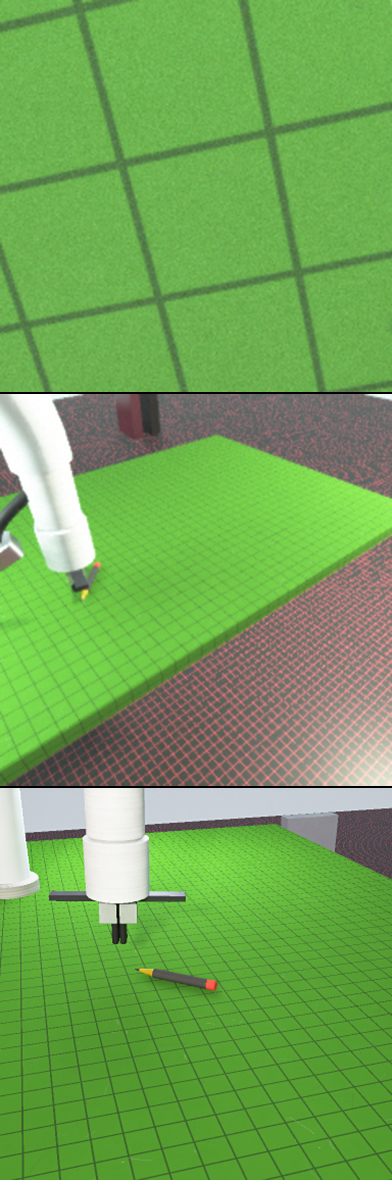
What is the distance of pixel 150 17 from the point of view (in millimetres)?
115

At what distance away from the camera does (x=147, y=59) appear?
116mm

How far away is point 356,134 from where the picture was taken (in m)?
0.117

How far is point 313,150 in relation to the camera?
118 mm
